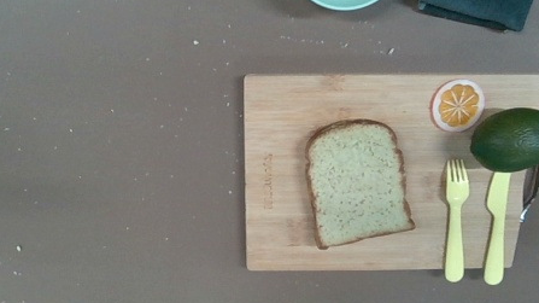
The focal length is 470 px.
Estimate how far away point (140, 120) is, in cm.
53.4
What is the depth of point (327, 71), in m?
0.514
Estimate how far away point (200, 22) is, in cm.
49.9
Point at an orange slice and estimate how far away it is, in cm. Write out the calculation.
Pixel: (458, 100)
Edge pixels: (432, 105), (484, 105)
Span in the image = 484 - 432 = 52 px
Actual span ≈ 5.6 cm
Distance from the camera = focal length × actual span / span in the image = 470 × 5.6 / 52 = 50.6 cm
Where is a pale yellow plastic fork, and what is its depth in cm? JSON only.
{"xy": [458, 191], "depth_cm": 52.9}
